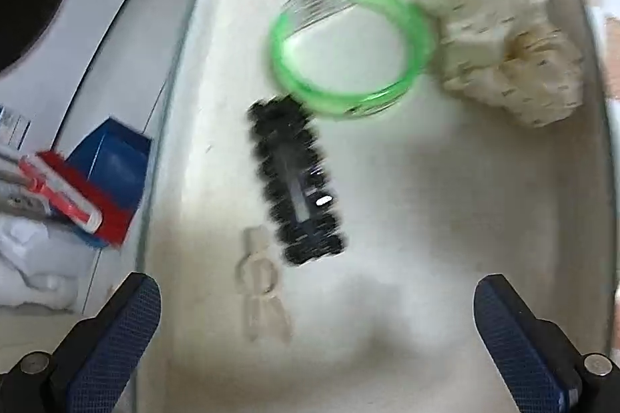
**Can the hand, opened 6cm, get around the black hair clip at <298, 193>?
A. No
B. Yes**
B.

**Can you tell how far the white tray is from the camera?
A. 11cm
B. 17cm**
B.

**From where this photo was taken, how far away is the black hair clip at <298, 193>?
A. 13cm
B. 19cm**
B.

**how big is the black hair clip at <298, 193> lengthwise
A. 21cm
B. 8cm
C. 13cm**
B.

